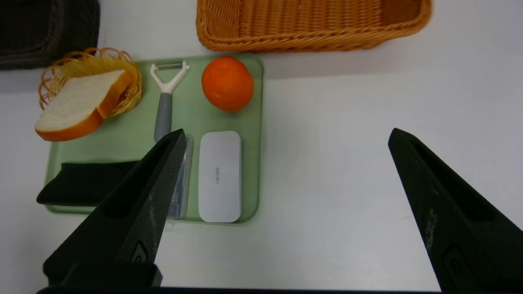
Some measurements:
Input: open gripper how much for the orange?
A) 29.8cm
B) 59.2cm
C) 7.5cm
D) 15.0cm
Output: C) 7.5cm
